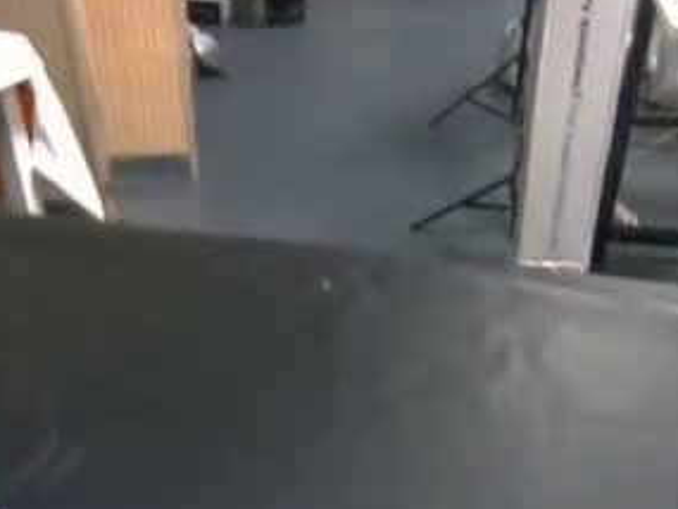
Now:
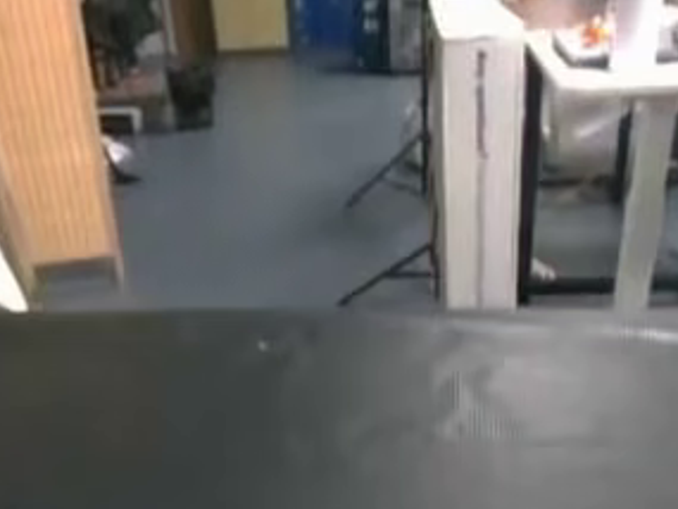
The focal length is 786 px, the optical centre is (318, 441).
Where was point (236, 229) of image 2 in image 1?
[315, 138]
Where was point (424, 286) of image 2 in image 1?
[500, 221]
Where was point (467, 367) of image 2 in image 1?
[523, 331]
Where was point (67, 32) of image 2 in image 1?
out of view
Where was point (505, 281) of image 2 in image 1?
[583, 229]
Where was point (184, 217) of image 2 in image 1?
[264, 120]
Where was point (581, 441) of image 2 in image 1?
[625, 421]
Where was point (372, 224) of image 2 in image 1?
[455, 147]
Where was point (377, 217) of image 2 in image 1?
[461, 140]
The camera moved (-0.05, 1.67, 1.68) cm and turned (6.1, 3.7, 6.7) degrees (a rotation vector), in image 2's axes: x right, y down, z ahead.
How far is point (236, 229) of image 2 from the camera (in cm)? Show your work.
Same point in image 1: (315, 138)
Lens distortion: small
Without the rotation = (315, 138) rotated by (-6.1, -3.7, -6.7) degrees = (236, 235)
Disparity in y = 235 - 229 = 6 px, too small to triangulate
Depth by eye ≈ 314.5 cm
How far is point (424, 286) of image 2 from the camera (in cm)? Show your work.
Same point in image 1: (500, 221)
Lens distortion: small
Without the rotation = (500, 221) rotated by (-6.1, -3.7, -6.7) degrees = (423, 295)
Disparity in y = 295 - 286 = 9 px, too small to triangulate
Depth by eye ≈ 251.9 cm
